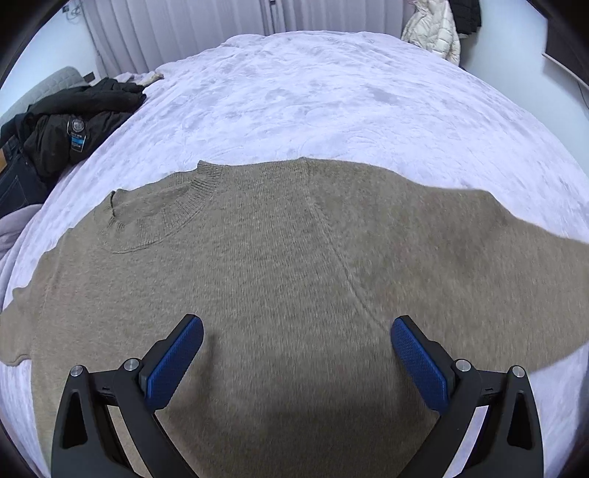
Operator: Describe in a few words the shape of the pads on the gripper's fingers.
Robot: Elongated with rounded ends
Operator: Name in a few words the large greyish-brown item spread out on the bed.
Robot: A long-sleeved knit sweater
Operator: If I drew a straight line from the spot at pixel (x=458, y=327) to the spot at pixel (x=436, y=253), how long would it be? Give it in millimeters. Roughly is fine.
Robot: 51 mm
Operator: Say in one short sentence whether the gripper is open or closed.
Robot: The gripper is open.
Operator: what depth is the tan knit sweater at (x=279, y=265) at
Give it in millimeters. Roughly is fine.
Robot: 140 mm
